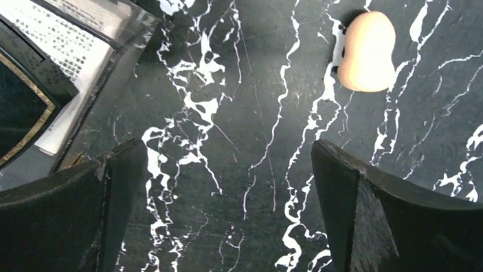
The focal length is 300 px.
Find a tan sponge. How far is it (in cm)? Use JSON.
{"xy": [364, 51], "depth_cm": 19.9}
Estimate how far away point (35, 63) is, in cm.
12.4
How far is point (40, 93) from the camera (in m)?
0.125
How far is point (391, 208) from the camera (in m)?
0.073
